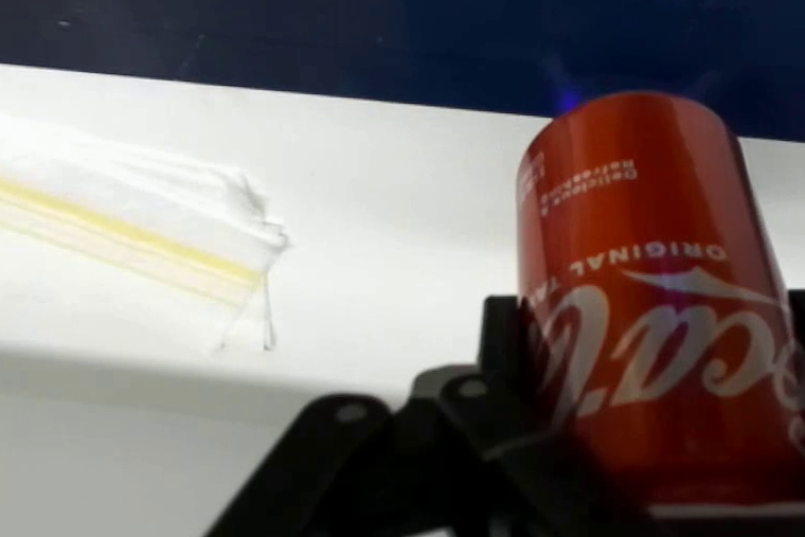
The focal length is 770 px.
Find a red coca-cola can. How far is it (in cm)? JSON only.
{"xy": [653, 304], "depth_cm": 13.8}
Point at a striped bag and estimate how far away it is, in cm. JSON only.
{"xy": [70, 209], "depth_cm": 31.2}
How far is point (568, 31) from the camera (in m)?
0.26
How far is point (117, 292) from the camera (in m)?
0.37
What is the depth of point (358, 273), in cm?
32.7
